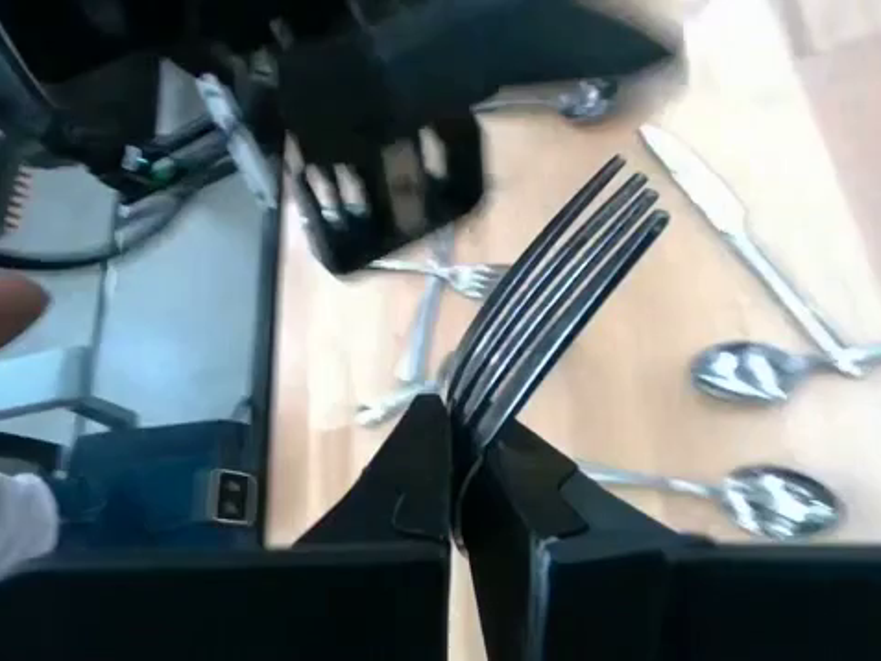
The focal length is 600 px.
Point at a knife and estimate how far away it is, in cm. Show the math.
Pixel: (721, 207)
Opposite edges: (650, 123), (861, 373)
Apparent size = sqrt((861 - 650)**2 + (373 - 123)**2) = 327 px
Actual size ~ 22.8 cm
Distance from the camera = focal length * actual size / apparent size = 600 * 22.8 / 327 = 41.8 cm
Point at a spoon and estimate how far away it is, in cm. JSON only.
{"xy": [778, 504], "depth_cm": 32.2}
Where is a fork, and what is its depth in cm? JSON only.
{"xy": [471, 279], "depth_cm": 49.7}
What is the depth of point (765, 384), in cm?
35.2
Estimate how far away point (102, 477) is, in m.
1.038
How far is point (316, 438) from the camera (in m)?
0.535
